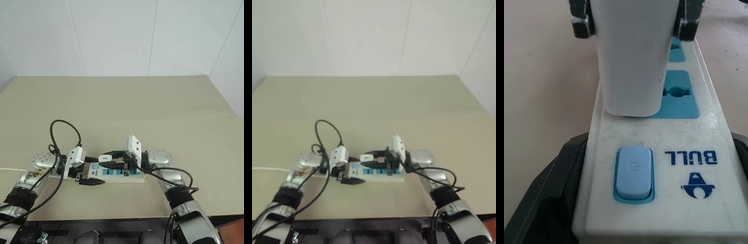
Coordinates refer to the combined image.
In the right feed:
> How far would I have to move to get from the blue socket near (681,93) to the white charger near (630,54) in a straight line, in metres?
0.048
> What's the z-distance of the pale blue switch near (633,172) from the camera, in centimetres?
7.0
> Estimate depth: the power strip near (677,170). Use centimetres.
7.4
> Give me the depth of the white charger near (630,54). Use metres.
0.064
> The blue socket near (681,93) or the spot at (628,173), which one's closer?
spot at (628,173)
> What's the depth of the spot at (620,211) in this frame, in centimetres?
6.5
